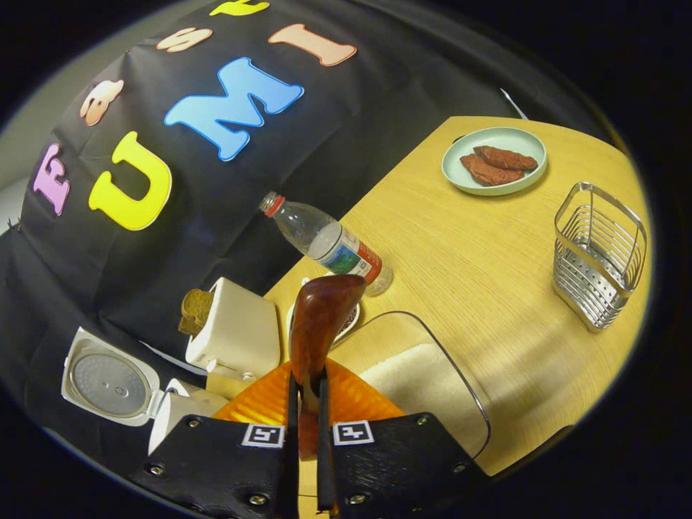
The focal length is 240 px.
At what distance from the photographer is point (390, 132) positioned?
1.979 feet

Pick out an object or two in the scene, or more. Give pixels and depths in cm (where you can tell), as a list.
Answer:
- toaster [236,332]: 34.6 cm
- wooden spoon [318,321]: 9.0 cm
- desk [490,253]: 27.0 cm
- clear rice container [419,374]
- bottle [333,244]: 28.3 cm
- chopstick holder [600,256]

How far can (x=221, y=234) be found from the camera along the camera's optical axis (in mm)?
643

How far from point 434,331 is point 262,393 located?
0.23 m

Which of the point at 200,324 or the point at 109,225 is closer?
the point at 200,324

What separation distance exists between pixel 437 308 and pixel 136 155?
871 mm

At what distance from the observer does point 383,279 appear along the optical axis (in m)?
0.34

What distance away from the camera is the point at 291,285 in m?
0.56

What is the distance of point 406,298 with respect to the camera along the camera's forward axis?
0.32m

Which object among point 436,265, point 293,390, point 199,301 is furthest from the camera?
point 199,301

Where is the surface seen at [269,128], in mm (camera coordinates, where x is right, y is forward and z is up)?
(-196, 528, 420)

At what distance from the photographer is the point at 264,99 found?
0.48 meters

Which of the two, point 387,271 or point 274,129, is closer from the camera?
point 387,271

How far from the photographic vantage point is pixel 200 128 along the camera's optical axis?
465 millimetres

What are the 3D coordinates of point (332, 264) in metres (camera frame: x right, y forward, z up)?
(-0.017, 0.298, -0.007)

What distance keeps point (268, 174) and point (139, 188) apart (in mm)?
428

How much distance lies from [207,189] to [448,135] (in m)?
0.71

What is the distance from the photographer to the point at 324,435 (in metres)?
0.06
